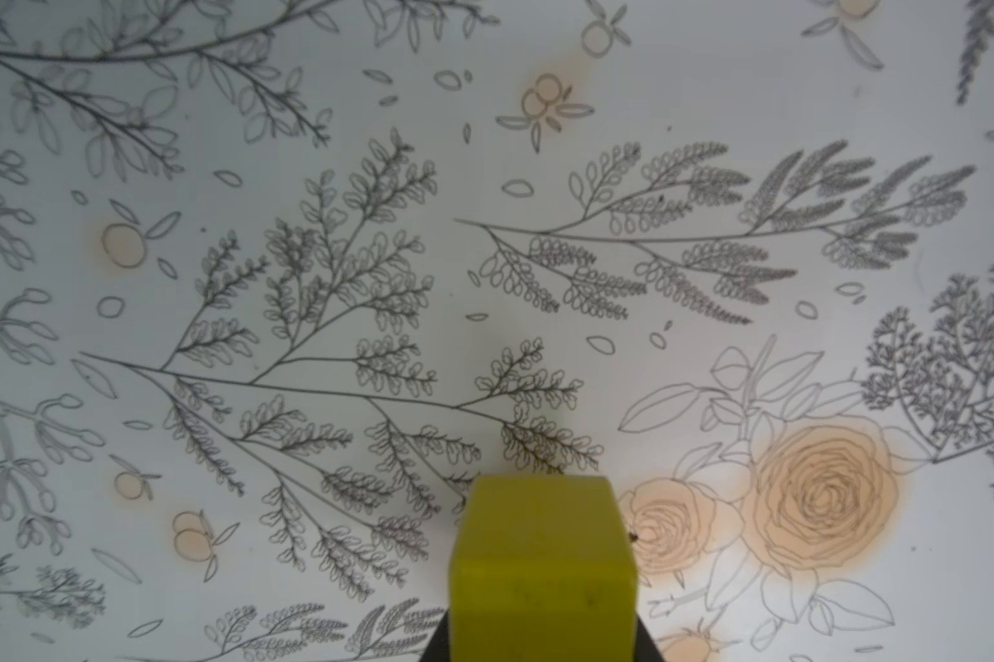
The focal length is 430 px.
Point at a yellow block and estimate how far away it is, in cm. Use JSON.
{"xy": [532, 610], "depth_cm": 7.0}
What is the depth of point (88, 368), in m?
0.10
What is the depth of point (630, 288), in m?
0.10
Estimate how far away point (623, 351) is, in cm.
10.2
